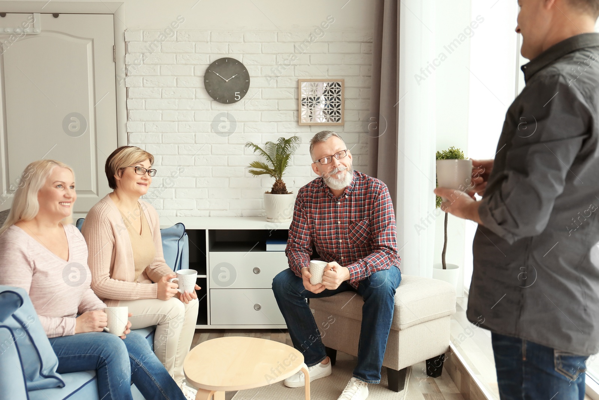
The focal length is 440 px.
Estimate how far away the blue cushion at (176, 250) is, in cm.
237.1
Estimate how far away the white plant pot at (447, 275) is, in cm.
277.3
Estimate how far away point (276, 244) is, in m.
2.787
